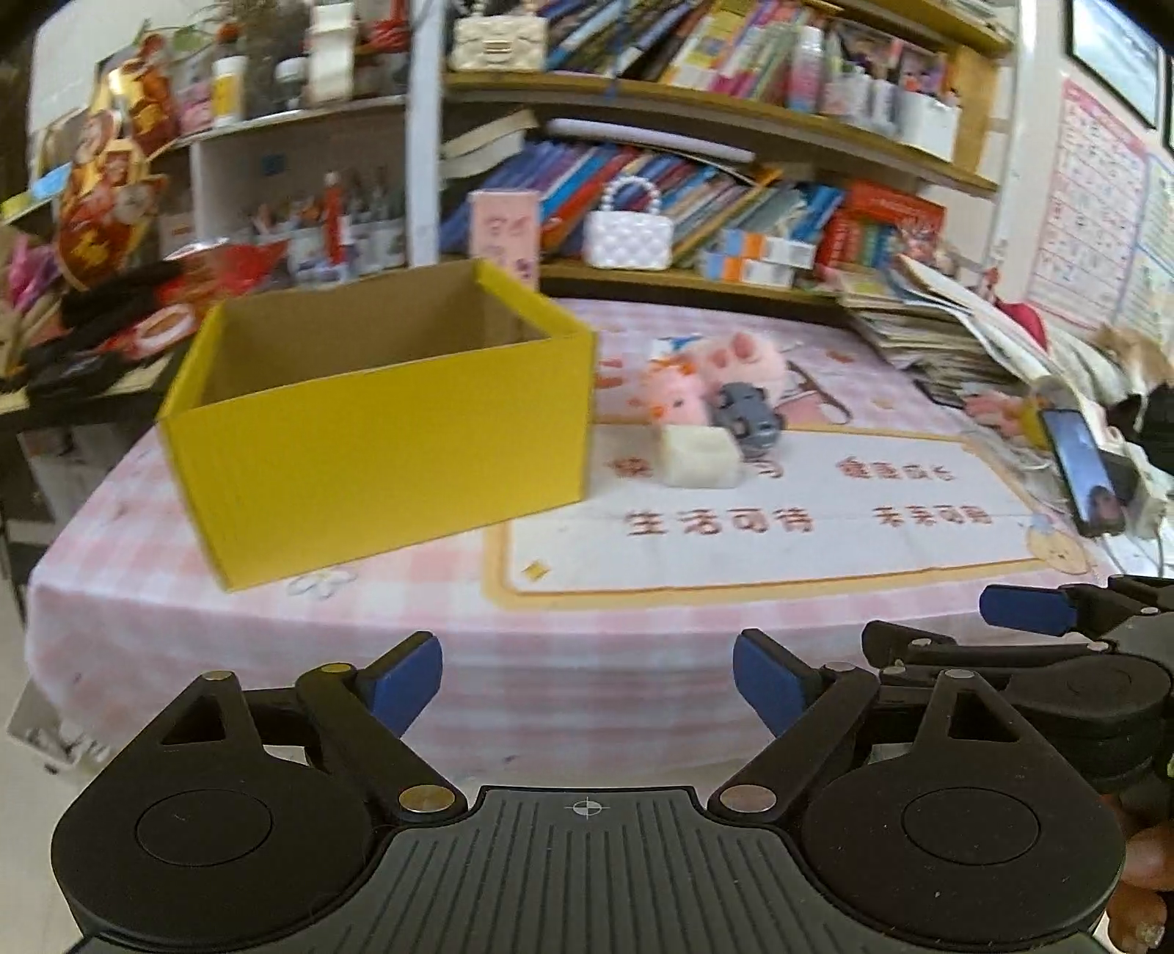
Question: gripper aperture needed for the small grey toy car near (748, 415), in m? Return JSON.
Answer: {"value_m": 0.06}

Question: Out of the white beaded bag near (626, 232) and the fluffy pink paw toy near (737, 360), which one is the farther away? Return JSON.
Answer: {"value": "white beaded bag"}

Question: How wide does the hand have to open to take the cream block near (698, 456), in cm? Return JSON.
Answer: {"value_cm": 6}

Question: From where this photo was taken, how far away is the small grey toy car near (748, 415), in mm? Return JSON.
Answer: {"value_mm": 406}

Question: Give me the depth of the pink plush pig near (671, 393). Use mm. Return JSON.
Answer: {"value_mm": 416}

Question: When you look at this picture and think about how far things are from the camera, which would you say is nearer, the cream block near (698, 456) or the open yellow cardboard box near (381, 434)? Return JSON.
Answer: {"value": "open yellow cardboard box"}

